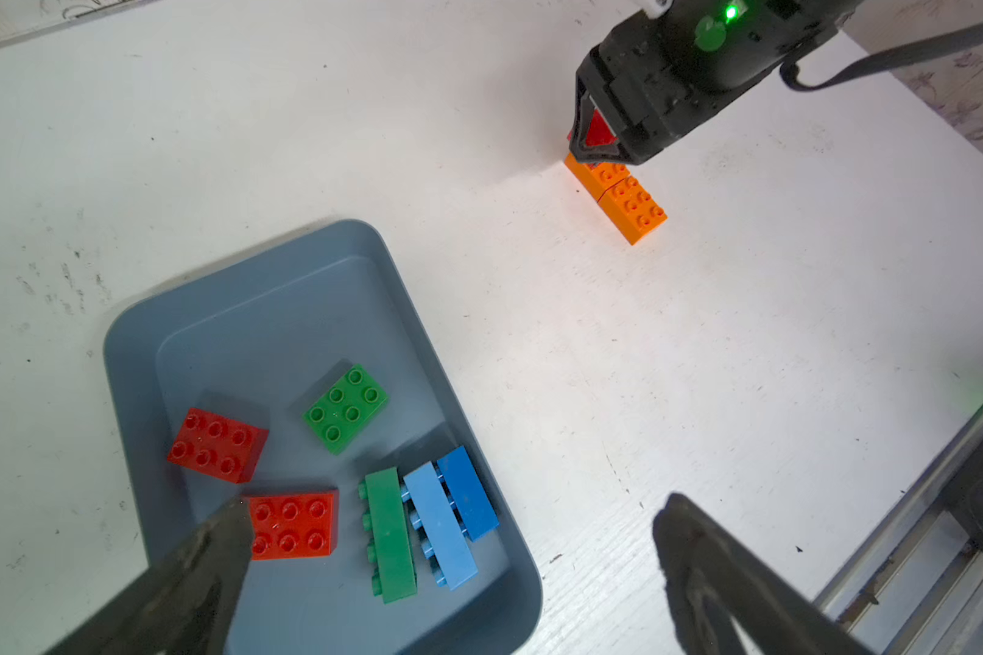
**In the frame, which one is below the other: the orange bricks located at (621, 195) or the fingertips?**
The fingertips.

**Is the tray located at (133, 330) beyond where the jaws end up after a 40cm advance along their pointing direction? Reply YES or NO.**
NO.

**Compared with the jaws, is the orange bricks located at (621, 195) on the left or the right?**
Right.

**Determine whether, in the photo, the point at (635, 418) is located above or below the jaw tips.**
Above.

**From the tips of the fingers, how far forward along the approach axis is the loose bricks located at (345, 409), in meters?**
Approx. 0.142m.

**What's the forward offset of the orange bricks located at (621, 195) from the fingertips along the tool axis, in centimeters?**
Approx. 28.5cm.

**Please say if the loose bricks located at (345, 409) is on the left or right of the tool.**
Left.

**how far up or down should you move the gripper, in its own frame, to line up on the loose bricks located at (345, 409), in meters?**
0.102m down.

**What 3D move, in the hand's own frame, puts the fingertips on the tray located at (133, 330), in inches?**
8.4in to the left / 2.4in down / 6.6in forward.

